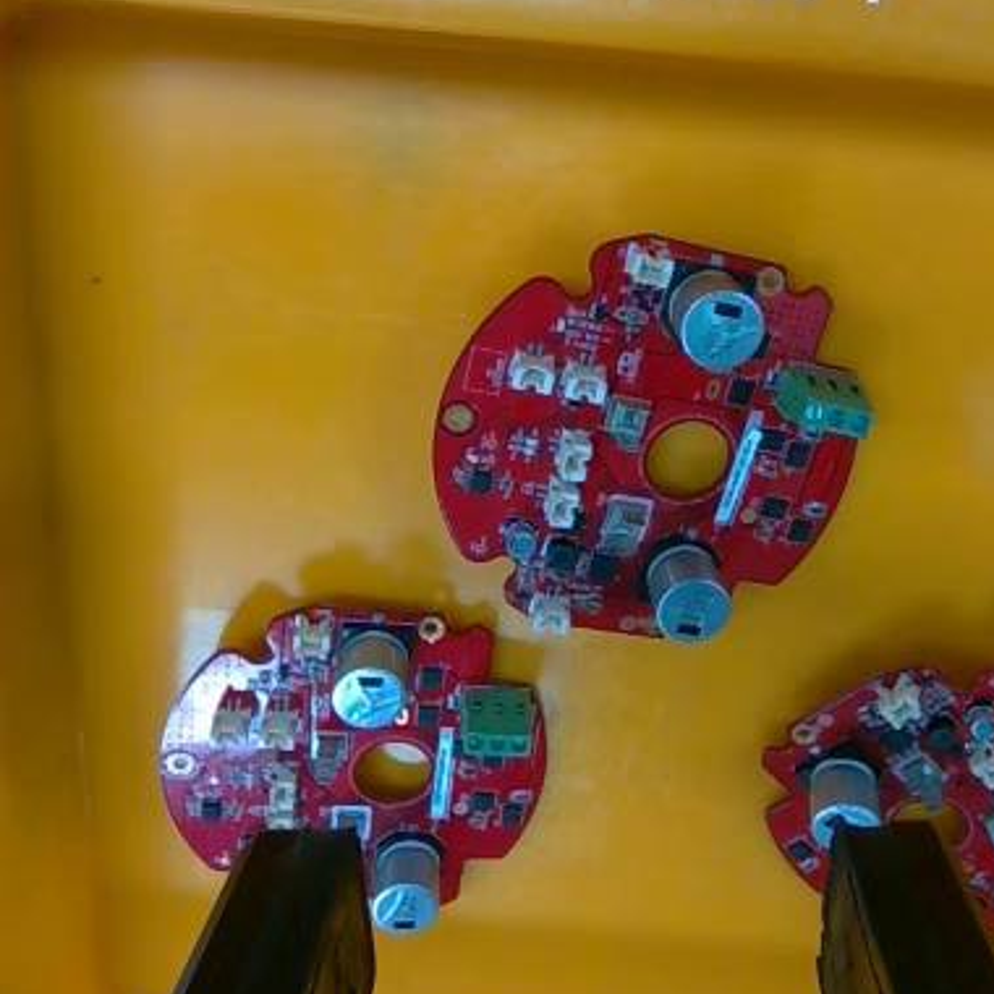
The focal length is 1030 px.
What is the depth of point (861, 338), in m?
0.220
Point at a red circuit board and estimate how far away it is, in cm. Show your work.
Position in the image: (286, 725)
Endpoints: (164, 724), (543, 772)
Span in pixels = √((543 − 164)² + (772 − 724)²) = 382 px
Physical span ≈ 9.1 cm
Distance = focal length × physical span ÷ span in pixels = 1030 × 9.1 ÷ 382 = 24.5 cm
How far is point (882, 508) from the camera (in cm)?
23.3
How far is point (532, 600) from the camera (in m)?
0.228
